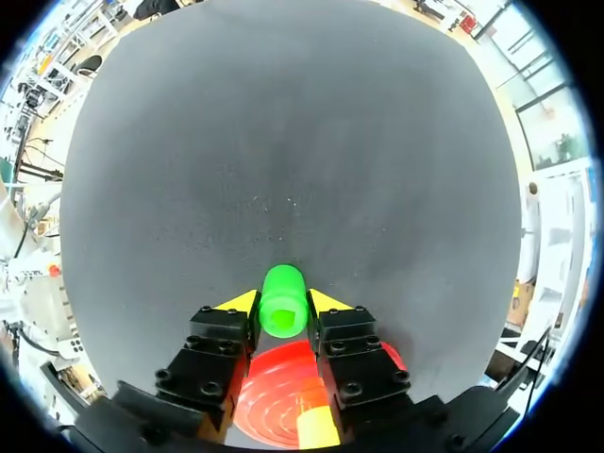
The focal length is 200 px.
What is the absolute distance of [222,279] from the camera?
132mm

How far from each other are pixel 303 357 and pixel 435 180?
0.17m

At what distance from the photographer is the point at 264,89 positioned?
13.5cm

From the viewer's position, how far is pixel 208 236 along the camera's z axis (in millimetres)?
132

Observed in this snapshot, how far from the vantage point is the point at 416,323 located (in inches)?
5.21

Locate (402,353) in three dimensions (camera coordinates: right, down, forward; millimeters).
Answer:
(103, 122, 132)

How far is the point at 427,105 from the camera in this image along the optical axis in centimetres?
13.7

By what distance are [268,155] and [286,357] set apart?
145mm

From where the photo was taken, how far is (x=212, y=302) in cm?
13.1

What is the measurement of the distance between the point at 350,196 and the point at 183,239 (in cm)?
12.4

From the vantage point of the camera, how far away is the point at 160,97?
13.4cm

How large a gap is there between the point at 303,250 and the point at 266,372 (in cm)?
9.4

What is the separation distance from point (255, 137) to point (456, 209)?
7.22 inches

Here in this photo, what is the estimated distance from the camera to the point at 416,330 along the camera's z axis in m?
0.13

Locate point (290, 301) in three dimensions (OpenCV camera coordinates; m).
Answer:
(0.000, 0.036, 0.085)

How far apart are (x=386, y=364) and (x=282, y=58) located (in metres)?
0.22

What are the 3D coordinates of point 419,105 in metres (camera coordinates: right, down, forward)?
(0.123, -0.110, 0.137)

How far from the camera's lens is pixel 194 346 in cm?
6.1
